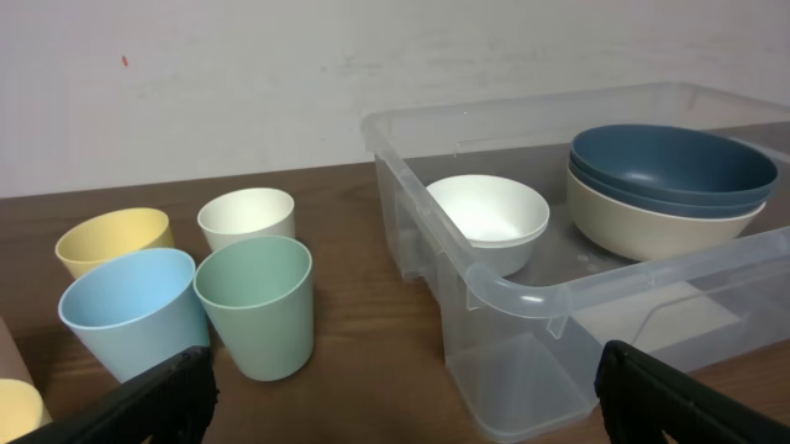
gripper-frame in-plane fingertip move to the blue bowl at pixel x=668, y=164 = 28.8 centimetres right; 5.8 centimetres down
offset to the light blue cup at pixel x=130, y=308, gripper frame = 19.3 centimetres left; 11.0 centimetres down; 15.9 centimetres forward
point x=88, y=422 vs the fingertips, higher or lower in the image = lower
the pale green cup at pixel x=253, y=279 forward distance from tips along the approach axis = 18.7 centimetres
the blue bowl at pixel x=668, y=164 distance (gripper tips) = 44.7 centimetres
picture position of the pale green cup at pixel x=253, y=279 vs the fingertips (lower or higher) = higher
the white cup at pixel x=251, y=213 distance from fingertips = 30.5 centimetres
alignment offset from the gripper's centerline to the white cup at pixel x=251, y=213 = 13.4 centimetres left; 8.1 centimetres down
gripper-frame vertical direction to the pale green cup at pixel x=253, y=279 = down
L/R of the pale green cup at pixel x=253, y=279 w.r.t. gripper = left
